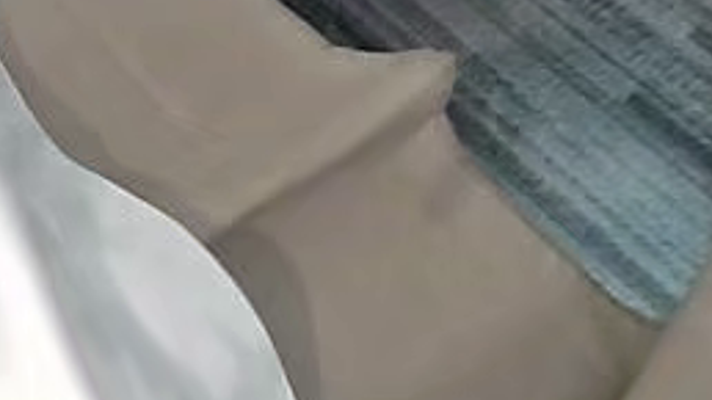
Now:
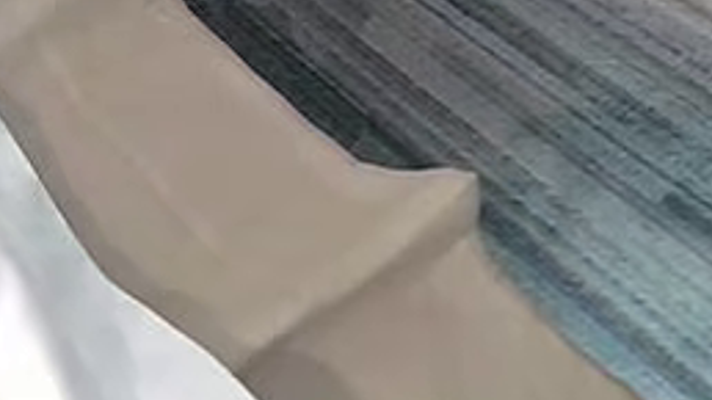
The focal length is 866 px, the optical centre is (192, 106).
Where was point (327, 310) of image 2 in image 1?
[297, 188]
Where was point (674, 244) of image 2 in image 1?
[635, 143]
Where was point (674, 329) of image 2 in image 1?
[628, 226]
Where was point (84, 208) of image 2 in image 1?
[50, 76]
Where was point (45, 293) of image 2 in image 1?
[10, 157]
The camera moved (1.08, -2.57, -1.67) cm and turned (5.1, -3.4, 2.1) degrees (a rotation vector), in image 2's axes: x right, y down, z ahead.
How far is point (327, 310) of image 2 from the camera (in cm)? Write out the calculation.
Match in image 1: (297, 188)
Lens distortion: small
Corrected for the turn = (297, 188) rotated by (-5.1, 3.4, -2.1) degrees = (356, 263)
Parallax in y = 263 - 310 = -47 px
Pixels from centre = 263 - 106 = 157 px
Depth = (focal length * move down - pixels from centre * move ahead) / parallax = (866 * (-2.57) - 157 * (-1.67)) / (-47) = (-2225.62 - (-262.19)) / (-47) = -1963.43 / (-47) = 41.8 cm
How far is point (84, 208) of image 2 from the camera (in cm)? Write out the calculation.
Match in image 1: (50, 76)
Lens distortion: small
Corrected for the turn = (50, 76) rotated by (-5.1, 3.4, -2.1) degrees = (103, 157)
Parallax in y = 157 - 208 = -51 px
Pixels from centre = 157 - 106 = 51 px
Depth = (focal length * move down - pixels from centre * move ahead) / parallax = (866 * (-2.57) - 51 * (-1.67)) / (-51) = (-2225.62 - (-85.17)) / (-51) = -2140.45 / (-51) = 42.0 cm
